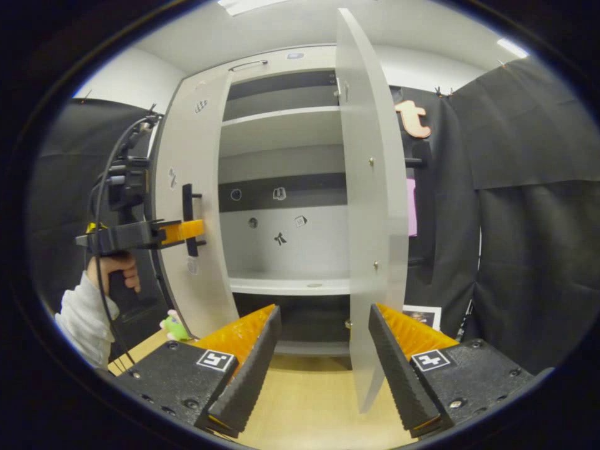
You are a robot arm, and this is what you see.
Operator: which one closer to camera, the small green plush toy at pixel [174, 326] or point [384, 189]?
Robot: point [384, 189]
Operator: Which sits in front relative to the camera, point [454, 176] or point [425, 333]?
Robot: point [425, 333]
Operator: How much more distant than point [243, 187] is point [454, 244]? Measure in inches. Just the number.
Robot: 5
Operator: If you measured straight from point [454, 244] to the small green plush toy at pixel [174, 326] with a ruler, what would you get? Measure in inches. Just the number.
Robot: 54
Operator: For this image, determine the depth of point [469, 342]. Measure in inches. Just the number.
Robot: 2
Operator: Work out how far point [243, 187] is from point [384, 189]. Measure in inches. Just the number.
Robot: 25
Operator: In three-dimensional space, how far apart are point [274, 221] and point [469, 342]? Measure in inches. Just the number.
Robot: 26
